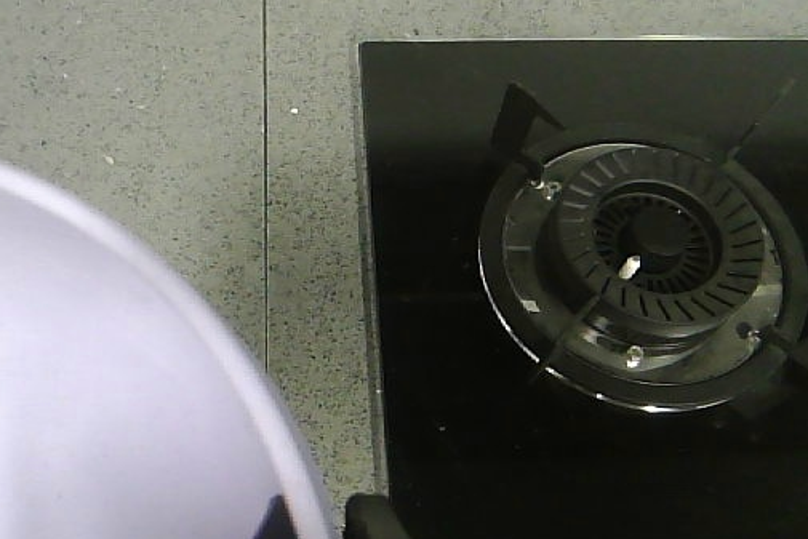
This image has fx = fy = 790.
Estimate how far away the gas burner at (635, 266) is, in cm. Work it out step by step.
Real size ≈ 17.3 cm
Endpoints: (482, 223), (805, 314)
Apparent size = sqrt((805 - 482)^2 + (314 - 223)^2) = 336 px
Distance from the camera = focal length * real size / apparent size = 790 * 17.3 / 336 = 40.7 cm
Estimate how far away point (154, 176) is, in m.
0.455
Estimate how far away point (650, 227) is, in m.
0.417
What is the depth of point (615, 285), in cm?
40.2
